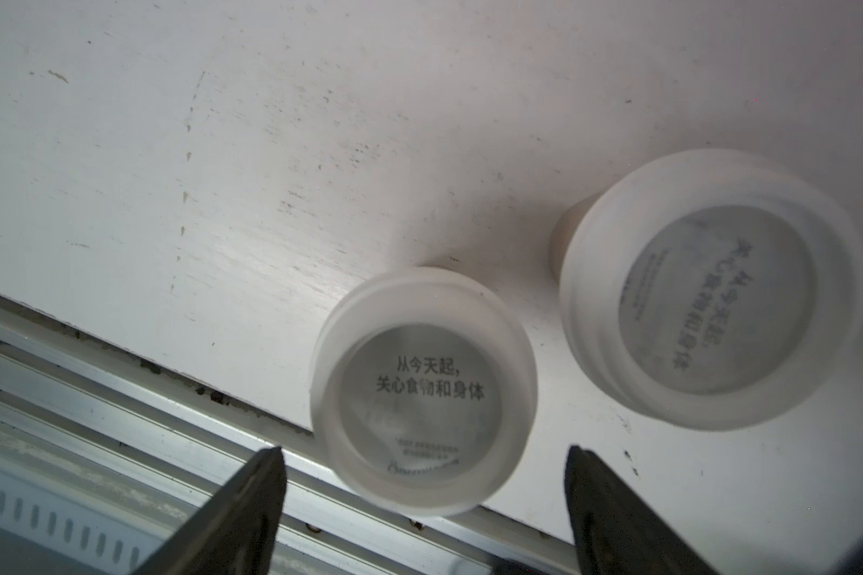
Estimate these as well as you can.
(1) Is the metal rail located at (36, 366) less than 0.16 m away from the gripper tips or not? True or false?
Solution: False
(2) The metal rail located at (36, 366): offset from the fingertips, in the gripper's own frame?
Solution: 0.217 m to the left, 0.053 m down, 0.095 m forward
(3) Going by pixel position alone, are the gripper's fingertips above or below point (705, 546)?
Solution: Above
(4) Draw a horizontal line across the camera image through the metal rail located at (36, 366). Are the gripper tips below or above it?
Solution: Below
